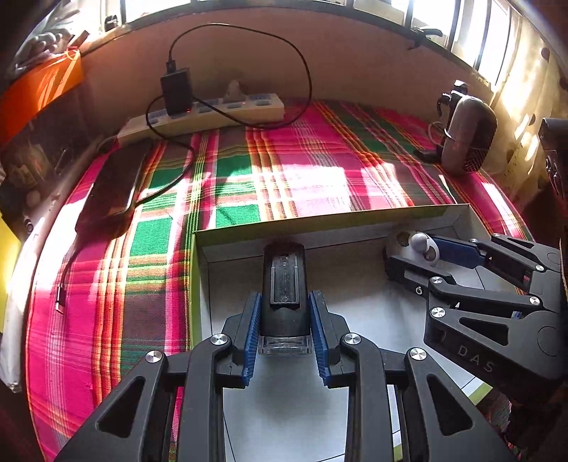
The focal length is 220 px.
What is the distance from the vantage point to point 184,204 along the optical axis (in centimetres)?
17.9

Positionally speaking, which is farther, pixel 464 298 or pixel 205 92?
pixel 205 92

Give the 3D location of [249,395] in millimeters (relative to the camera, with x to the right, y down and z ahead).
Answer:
(-19, 86, 100)

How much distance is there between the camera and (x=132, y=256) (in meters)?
0.15

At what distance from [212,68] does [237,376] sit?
1.419ft

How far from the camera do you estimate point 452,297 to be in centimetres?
8.1

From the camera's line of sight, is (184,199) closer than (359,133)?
Yes

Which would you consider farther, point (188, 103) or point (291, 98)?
point (291, 98)

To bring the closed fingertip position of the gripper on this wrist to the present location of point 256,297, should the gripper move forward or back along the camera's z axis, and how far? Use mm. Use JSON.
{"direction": "back", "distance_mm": 19}

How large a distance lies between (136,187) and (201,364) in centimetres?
19.3

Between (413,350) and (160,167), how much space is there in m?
0.28

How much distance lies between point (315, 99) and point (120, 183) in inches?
14.69

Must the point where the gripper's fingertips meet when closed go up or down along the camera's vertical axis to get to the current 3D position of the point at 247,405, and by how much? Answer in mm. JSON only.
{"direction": "down", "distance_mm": 57}

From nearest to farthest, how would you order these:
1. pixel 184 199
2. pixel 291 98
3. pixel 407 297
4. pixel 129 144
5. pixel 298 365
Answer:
pixel 298 365
pixel 407 297
pixel 184 199
pixel 129 144
pixel 291 98

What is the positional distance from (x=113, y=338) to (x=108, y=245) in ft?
0.28

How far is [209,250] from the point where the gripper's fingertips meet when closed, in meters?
0.06

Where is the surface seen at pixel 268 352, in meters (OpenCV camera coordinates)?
(-0.008, 0.057, 0.102)

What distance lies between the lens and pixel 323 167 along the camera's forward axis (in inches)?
8.71

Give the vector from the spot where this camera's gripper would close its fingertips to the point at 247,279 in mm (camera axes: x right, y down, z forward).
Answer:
(-24, -10, 11)

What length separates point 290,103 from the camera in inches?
13.27

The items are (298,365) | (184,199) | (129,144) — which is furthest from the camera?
(129,144)

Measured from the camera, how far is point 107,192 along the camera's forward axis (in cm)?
17.2

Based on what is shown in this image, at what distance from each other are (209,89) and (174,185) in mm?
258

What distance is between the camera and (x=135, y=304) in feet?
0.41

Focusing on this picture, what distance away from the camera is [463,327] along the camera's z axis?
6.0 centimetres

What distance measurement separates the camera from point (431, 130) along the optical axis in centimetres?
36.0

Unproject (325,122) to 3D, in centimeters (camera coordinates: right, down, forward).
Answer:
(6.4, -18.4, 29.9)
